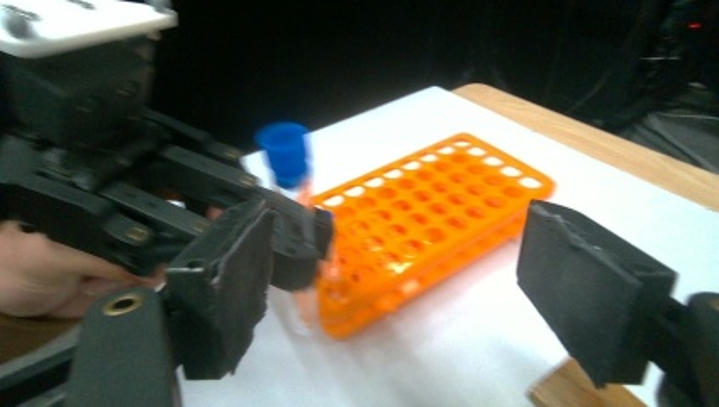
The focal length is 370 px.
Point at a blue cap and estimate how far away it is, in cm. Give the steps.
Position in the image: (280, 136)
Opposite edges: (281, 122), (281, 187)
Size in the image = 187 − 122 = 65 px
Real size ≈ 2.2 cm
Depth = focal length × real size / size in the image = 370 × 2.2 / 65 = 12.5 cm
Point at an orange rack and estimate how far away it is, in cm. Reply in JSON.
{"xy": [433, 209], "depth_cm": 32.5}
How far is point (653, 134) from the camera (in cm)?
153.2
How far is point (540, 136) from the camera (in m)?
0.47
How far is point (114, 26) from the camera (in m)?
0.14
